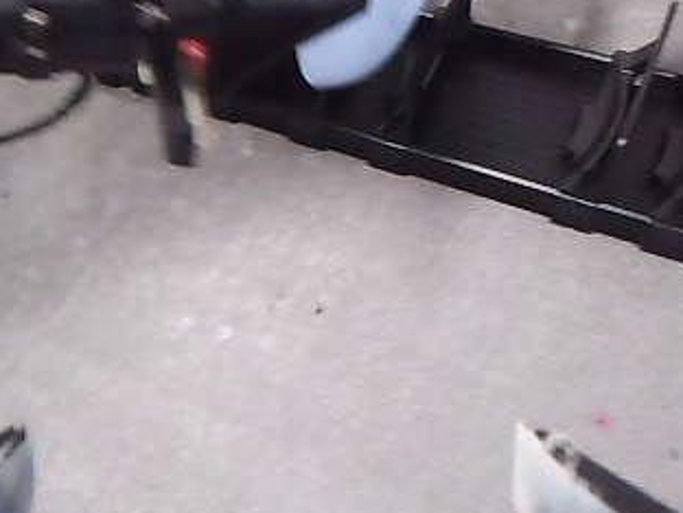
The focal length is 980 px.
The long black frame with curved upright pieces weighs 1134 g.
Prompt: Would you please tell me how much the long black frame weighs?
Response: The long black frame weighs 1134 g.

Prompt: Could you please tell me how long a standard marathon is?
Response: About 42.2 kilometres

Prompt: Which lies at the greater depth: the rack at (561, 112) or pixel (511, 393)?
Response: The rack at (561, 112)

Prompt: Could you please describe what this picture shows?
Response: A blurry view of a pale grey surface with a long black frame that has curved upright pieces, a light blue object and other dark items along the top, and gripper tips at the bottom edge.

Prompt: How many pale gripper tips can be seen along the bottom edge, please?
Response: There are two pale gripper tips.

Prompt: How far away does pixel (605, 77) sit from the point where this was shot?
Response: 598 mm

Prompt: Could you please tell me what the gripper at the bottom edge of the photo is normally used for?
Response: It is normally used for grasping and holding objects.

